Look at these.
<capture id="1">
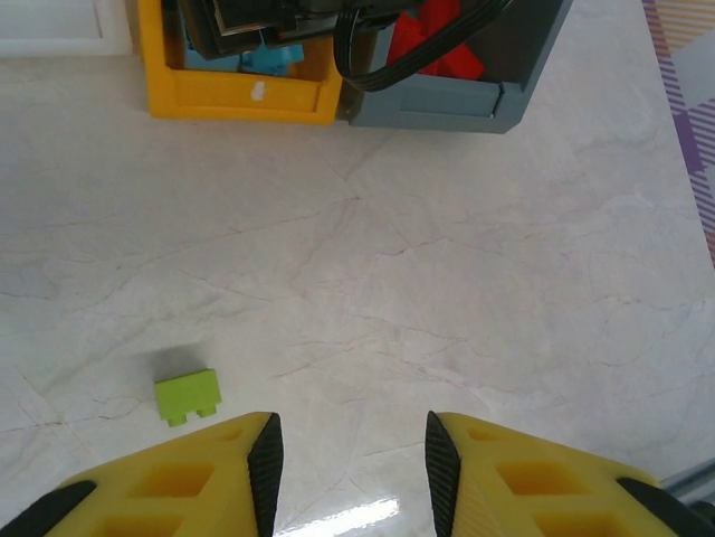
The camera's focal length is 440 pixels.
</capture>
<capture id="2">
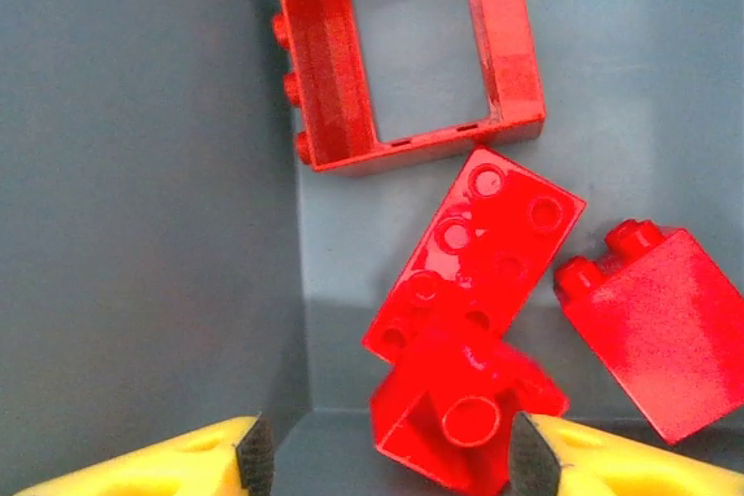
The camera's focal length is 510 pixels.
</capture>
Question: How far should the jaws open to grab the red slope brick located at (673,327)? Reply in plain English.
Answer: 0.03 meters, roughly.

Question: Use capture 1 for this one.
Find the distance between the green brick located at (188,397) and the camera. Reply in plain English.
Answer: Somewhere near 0.23 meters.

